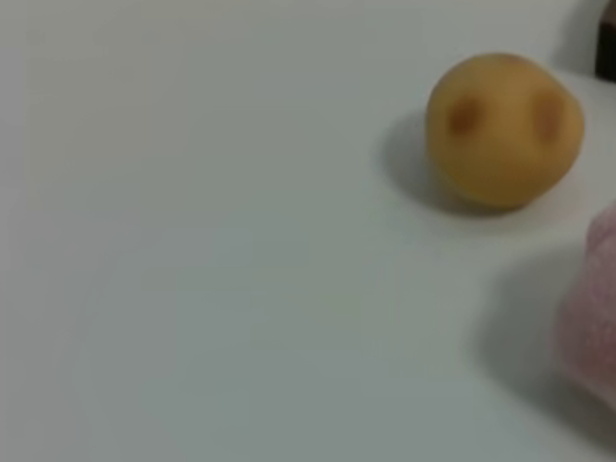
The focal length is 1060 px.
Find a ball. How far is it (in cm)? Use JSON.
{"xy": [506, 129], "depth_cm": 44.8}
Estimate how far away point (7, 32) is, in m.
0.614
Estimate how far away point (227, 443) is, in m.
0.417
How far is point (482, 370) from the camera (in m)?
0.428
